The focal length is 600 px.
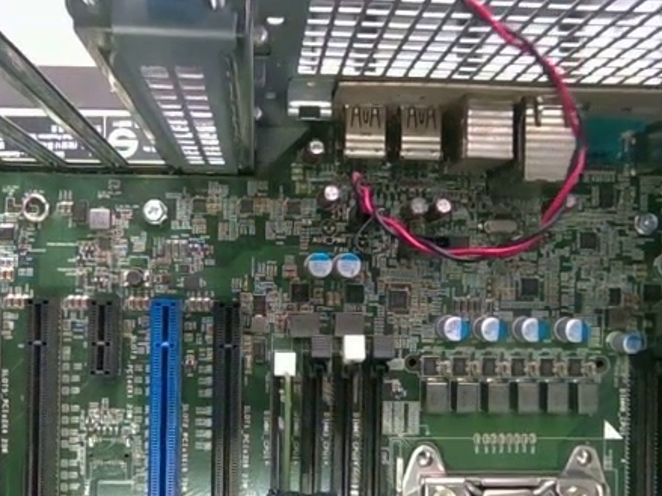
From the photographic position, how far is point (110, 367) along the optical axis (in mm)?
186

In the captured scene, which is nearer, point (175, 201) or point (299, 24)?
point (299, 24)

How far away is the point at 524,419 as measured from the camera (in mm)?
210

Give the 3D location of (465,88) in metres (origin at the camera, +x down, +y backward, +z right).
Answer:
(-0.046, -0.180, 0.039)

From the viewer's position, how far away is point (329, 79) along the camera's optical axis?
0.175 metres

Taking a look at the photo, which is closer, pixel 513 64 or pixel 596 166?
pixel 513 64

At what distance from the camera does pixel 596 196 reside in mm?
220

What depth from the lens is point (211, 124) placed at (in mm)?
146

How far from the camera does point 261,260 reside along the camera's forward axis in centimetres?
20.4

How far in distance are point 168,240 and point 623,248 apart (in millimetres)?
161

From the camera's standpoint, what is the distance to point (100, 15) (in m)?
0.095

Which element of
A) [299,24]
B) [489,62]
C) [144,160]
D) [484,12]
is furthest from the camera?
[144,160]

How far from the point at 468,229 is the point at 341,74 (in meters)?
0.075

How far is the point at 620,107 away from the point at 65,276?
18.8 centimetres

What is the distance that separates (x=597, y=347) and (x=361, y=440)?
3.57 inches

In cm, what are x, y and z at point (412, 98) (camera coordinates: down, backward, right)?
(-4.5, -18.8, 2.4)

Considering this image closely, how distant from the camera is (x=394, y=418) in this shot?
204mm

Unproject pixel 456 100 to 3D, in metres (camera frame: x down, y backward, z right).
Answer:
(-0.045, -0.189, 0.038)

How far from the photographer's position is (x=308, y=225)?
207mm

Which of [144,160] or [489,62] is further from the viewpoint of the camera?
[144,160]

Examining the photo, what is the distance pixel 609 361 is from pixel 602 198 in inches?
2.28

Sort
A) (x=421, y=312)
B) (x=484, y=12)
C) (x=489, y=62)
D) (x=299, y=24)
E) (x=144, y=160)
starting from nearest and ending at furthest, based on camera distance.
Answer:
(x=484, y=12), (x=299, y=24), (x=489, y=62), (x=144, y=160), (x=421, y=312)

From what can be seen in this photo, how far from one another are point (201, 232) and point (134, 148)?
0.133 ft
